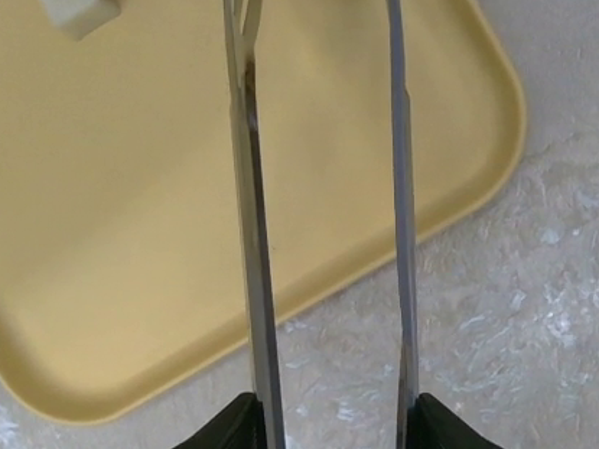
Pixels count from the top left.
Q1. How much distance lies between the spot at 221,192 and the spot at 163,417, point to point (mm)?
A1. 95 millimetres.

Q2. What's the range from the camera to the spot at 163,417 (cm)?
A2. 25.5 centimetres.

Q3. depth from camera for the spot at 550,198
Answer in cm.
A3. 22.1 centimetres.

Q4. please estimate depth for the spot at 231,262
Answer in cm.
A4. 23.9 centimetres.

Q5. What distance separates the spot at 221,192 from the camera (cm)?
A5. 23.6 centimetres.

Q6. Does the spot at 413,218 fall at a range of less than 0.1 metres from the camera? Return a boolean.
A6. False

